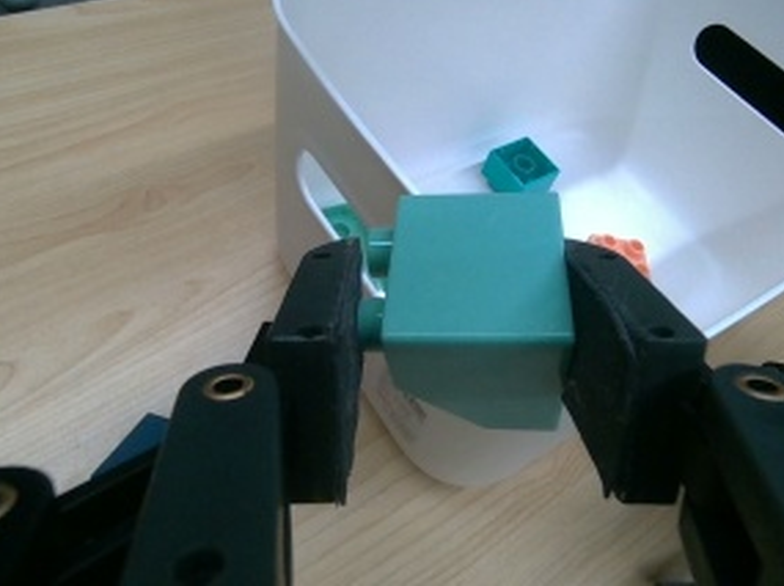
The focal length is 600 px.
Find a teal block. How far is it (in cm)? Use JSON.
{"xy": [477, 317], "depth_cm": 9.3}
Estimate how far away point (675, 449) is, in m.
0.074
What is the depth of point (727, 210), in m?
0.350
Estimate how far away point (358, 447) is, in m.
0.264
